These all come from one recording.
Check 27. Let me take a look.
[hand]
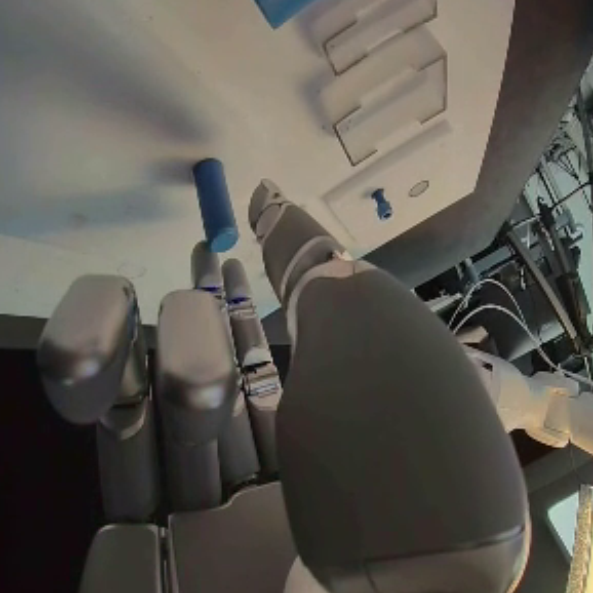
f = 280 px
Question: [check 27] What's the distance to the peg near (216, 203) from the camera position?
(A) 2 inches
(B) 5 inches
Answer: (B)

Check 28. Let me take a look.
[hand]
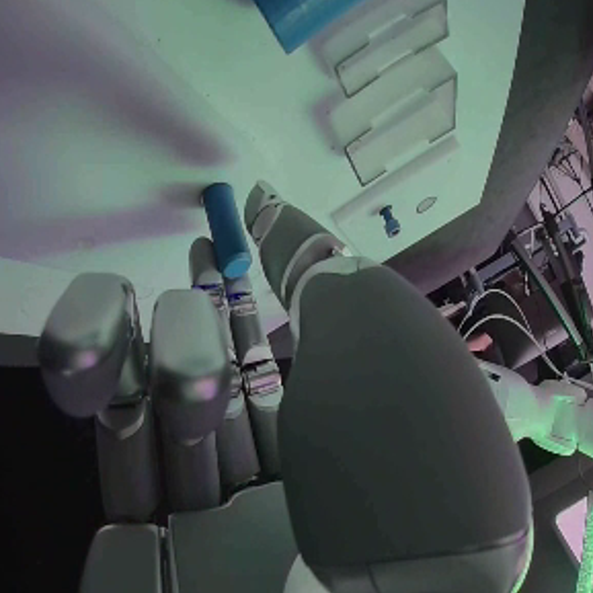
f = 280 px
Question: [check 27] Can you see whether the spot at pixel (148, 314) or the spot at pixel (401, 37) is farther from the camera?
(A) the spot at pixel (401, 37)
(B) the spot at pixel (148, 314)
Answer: (B)

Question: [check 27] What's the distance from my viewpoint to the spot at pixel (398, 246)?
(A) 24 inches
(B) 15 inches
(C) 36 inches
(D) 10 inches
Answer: (B)

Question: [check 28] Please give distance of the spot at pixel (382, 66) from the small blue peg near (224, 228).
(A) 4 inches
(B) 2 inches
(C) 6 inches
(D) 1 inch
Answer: (A)

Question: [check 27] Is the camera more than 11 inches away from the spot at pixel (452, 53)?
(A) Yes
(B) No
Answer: (B)

